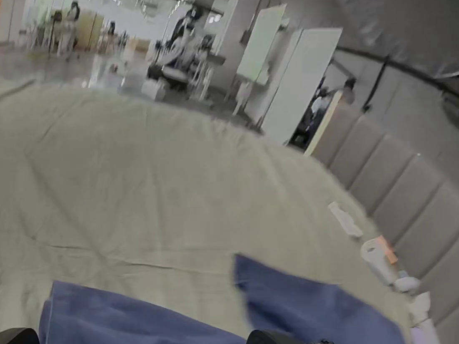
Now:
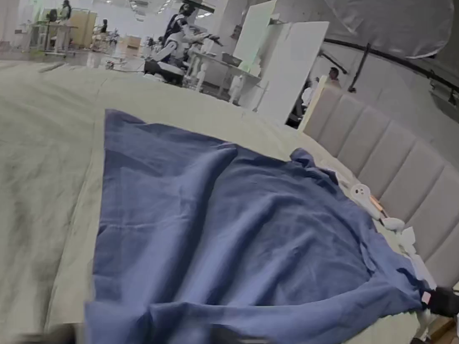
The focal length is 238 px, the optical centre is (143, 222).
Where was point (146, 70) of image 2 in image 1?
[149, 75]
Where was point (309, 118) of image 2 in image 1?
[320, 138]
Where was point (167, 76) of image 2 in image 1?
[171, 81]
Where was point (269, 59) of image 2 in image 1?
[277, 67]
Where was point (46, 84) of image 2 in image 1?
out of view
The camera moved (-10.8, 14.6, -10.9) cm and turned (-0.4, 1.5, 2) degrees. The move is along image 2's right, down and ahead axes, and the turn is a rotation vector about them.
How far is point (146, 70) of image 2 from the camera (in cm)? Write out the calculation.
Same point in image 1: (149, 75)
Lens distortion: too large to triangulate
Estimated depth ≈ 352.2 cm
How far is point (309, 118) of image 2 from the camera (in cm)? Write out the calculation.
Same point in image 1: (320, 138)
Lens distortion: too large to triangulate
Estimated depth ≈ 102.3 cm
